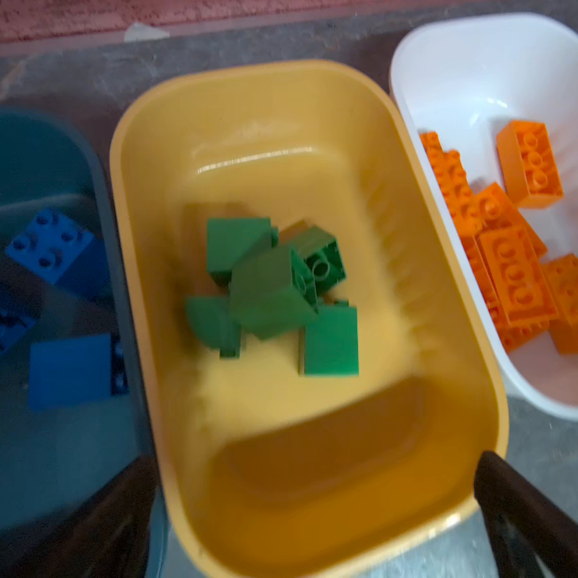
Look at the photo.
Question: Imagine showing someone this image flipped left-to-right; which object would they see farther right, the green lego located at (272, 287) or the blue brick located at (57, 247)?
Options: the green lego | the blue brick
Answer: the blue brick

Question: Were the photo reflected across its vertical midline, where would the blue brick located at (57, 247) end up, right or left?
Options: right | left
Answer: right

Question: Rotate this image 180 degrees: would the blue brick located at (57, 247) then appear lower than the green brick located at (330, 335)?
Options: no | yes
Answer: yes

